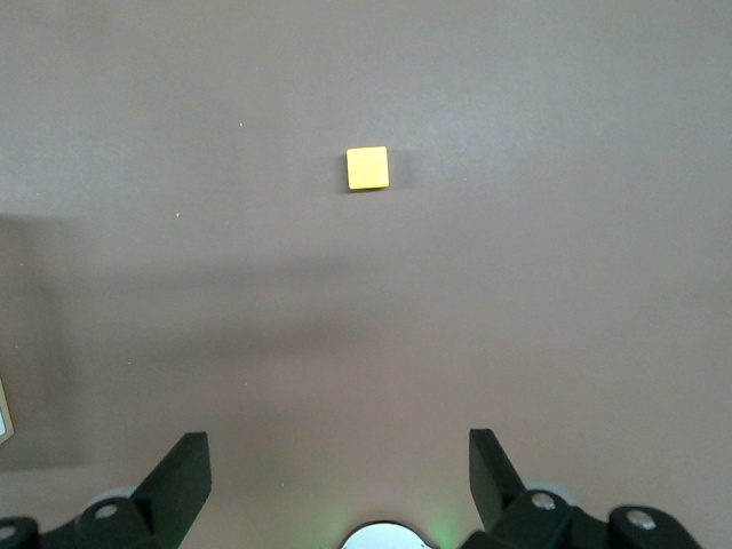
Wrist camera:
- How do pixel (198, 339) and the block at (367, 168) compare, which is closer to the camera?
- the block at (367, 168)
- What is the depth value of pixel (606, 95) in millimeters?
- 572 mm
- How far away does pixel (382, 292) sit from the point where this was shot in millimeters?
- 631 mm
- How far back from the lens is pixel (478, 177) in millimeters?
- 597 mm
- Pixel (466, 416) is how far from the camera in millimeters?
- 667 mm
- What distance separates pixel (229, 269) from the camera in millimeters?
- 629 mm
